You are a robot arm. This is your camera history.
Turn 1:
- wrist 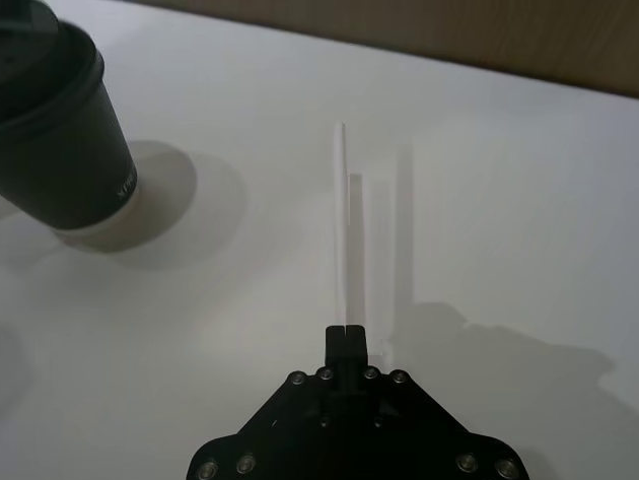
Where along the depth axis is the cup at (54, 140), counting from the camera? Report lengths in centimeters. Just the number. 17.3
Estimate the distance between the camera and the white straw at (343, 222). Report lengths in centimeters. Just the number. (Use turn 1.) 24.1
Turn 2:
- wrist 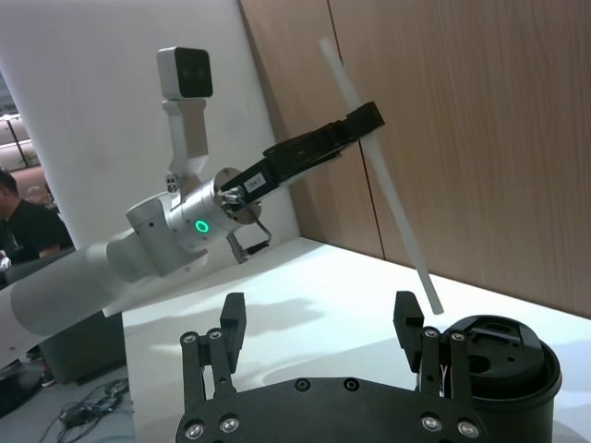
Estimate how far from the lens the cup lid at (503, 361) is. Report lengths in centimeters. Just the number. 25.2
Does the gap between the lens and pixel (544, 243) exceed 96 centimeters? No
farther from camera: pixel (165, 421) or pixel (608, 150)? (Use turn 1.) pixel (608, 150)
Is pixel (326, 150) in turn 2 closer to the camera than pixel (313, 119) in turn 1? Yes
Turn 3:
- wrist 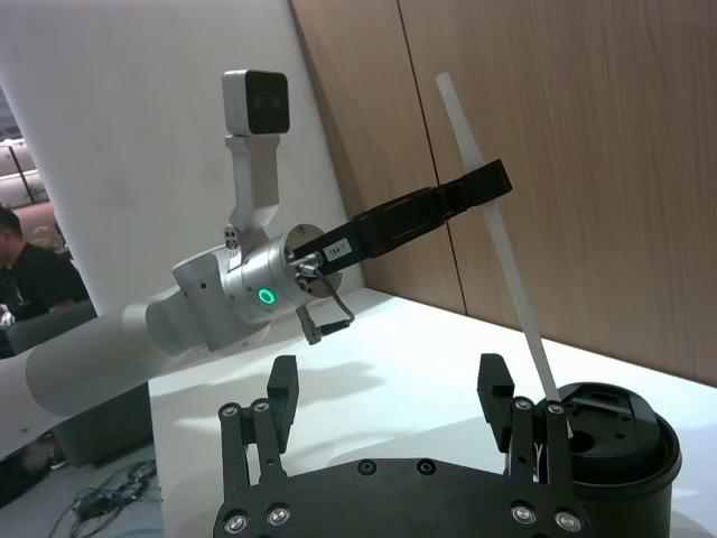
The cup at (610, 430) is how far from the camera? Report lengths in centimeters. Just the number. 25.8
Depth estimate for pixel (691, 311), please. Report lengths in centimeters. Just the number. 41.8
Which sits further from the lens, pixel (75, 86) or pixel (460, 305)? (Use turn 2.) pixel (75, 86)
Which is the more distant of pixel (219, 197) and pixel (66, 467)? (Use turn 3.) pixel (66, 467)
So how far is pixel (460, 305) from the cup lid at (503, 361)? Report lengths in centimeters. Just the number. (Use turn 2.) 28.2
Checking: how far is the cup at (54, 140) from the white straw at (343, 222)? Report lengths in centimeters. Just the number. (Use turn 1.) 15.1
